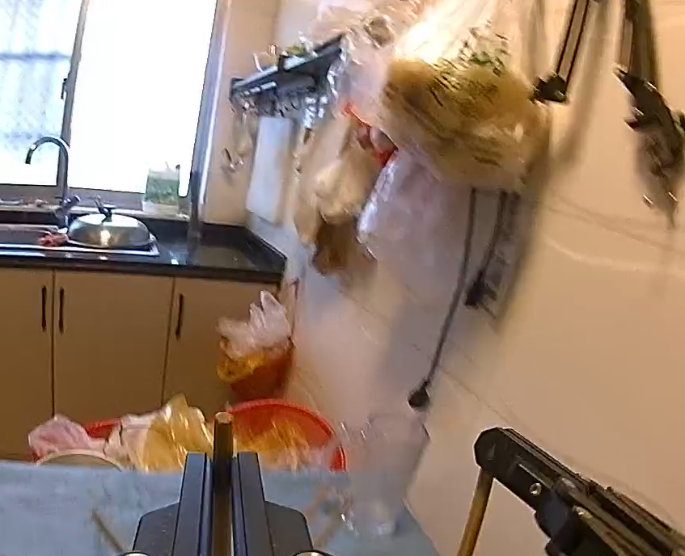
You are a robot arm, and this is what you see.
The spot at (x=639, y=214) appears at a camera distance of 51.9 cm.
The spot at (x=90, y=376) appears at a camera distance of 140.6 cm.
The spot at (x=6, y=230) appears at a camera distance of 146.4 cm.
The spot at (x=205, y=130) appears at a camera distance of 192.0 cm.
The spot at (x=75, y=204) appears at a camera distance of 166.8 cm.
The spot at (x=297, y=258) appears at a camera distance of 149.2 cm.
